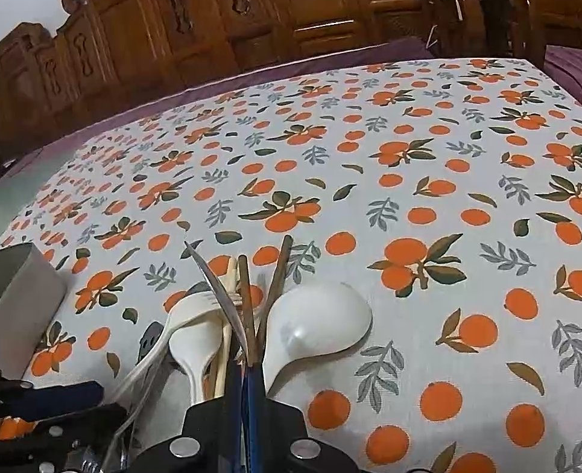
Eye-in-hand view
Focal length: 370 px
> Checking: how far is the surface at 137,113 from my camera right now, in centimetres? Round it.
It's about 119 centimetres away.
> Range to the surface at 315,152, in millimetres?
It's roughly 355 millimetres from the lens.
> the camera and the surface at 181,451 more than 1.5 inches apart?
yes
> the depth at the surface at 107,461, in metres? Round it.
I'd estimate 0.15 metres.
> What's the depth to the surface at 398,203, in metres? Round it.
Looks like 0.27 metres.
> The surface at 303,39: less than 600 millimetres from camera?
no
